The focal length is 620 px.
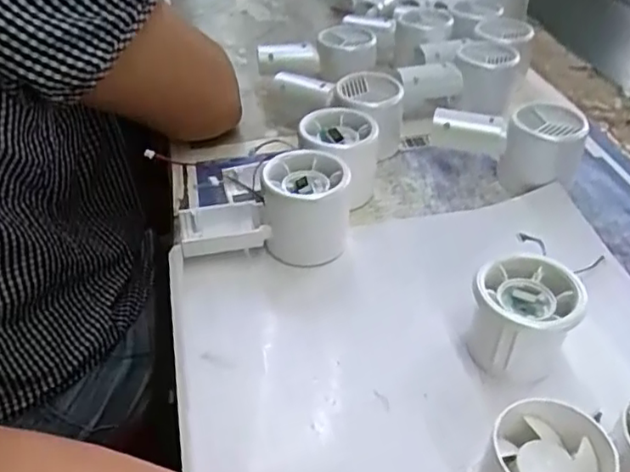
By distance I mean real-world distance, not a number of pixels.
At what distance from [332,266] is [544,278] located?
0.136 metres

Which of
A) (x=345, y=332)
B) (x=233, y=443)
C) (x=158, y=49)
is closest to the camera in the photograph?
(x=233, y=443)

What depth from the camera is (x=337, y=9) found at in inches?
28.64

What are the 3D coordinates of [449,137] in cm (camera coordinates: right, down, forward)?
(10.6, -7.8, 49.2)

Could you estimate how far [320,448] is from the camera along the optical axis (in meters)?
0.317

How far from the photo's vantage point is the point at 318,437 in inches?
12.67

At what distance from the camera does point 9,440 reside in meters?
0.254

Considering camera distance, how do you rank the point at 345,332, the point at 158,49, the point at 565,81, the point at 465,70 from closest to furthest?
the point at 345,332 < the point at 158,49 < the point at 465,70 < the point at 565,81

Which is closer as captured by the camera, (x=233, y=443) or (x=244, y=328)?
(x=233, y=443)

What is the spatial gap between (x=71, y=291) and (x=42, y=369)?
2.70 inches

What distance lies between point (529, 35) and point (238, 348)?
0.420 meters

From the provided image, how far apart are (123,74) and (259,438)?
255 mm

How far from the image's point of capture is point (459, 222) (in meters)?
0.453

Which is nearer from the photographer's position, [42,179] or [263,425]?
[263,425]

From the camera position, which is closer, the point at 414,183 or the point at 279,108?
the point at 414,183

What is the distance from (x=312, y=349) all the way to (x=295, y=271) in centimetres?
6.7

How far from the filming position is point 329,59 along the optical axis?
0.601m

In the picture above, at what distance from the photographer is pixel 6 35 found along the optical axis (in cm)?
34.3

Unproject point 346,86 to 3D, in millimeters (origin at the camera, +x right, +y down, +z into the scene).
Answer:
(26, -123, 511)

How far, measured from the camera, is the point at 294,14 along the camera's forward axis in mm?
796

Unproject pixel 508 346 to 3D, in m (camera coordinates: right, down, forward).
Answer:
(0.102, 0.059, 0.329)

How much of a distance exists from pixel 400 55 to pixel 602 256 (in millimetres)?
312

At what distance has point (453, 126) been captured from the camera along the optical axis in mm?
481
